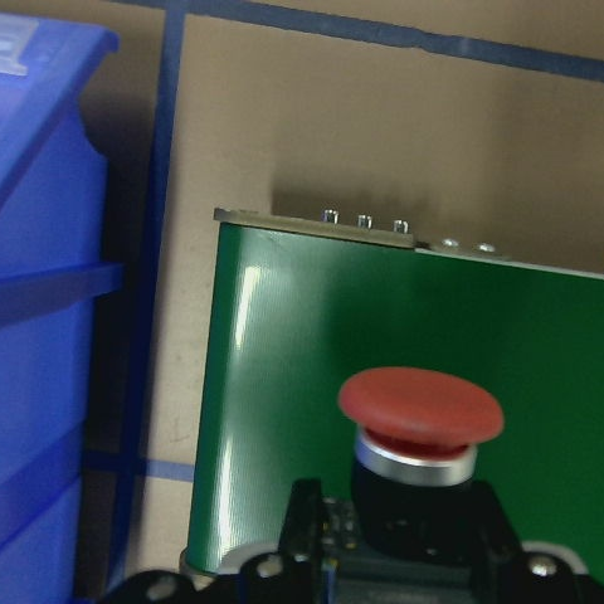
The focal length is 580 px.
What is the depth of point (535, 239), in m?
0.301
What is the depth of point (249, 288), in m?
0.236
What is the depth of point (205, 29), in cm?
28.7
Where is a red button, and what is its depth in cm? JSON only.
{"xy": [403, 403], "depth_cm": 14.3}
